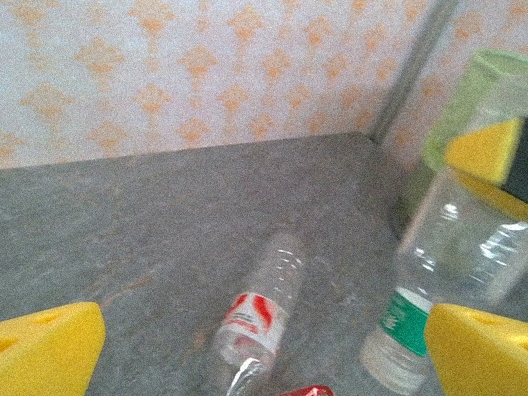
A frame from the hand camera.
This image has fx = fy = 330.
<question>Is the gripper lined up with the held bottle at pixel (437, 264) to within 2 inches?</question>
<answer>No.</answer>
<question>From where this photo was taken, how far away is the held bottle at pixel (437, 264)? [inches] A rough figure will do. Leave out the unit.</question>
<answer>7</answer>
